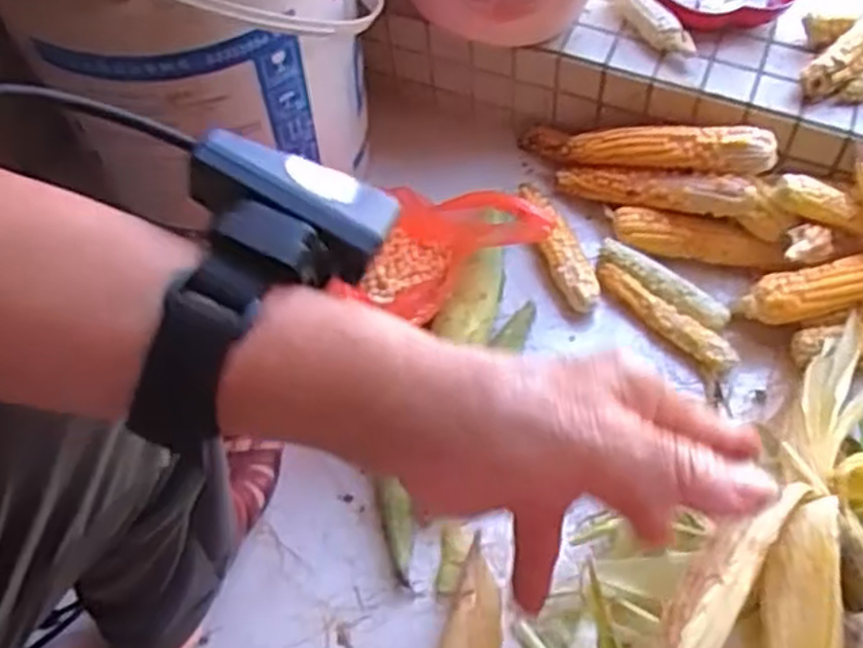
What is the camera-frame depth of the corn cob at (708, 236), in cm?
86.5
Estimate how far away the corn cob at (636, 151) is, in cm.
88.3
